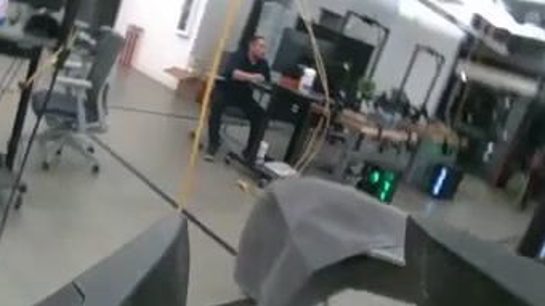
Question: Report the depth difference of point column 109, row 159 with respect to point column 497, row 303.
1: 28 ft
2: 7 ft
3: 56 ft
4: 14 ft
Answer: 4: 14 ft

Question: Camera-to-point column 196, row 269 range?
1: 10 ft
2: 5 ft
Answer: 1: 10 ft

Question: So how far is point column 497, row 303 from point column 26, row 18?
1: 11 ft
2: 7 ft
Answer: 1: 11 ft

Question: Which of the two, point column 324, row 138 or point column 95, row 143, is further from the camera?
1: point column 95, row 143
2: point column 324, row 138
Answer: 2: point column 324, row 138

